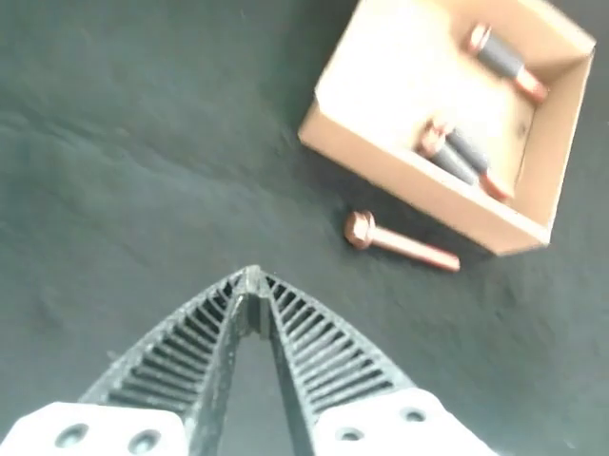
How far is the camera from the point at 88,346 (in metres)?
0.193

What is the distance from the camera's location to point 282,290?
0.119m

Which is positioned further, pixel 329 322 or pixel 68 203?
pixel 68 203

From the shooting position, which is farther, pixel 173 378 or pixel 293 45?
pixel 293 45

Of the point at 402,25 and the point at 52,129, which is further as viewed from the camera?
the point at 402,25

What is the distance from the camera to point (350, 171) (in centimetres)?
25.1

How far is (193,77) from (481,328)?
0.712 feet

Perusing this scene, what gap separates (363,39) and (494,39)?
0.319 feet

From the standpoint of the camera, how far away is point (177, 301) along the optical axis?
0.207 meters

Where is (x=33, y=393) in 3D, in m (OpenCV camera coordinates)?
(-0.110, 0.073, 0.183)

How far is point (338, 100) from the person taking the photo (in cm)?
25.6

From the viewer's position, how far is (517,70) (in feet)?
0.974

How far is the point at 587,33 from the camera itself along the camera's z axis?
342mm

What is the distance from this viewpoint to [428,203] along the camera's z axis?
9.84 inches

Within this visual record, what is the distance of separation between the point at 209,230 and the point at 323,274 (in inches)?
2.53

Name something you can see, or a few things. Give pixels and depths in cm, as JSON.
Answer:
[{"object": "box", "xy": [400, 180], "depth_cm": 24.0}, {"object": "bolt", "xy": [400, 242], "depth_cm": 24.3}]

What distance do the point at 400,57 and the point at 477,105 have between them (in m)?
0.061

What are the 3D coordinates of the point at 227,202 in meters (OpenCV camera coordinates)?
(-0.035, -0.010, 0.225)
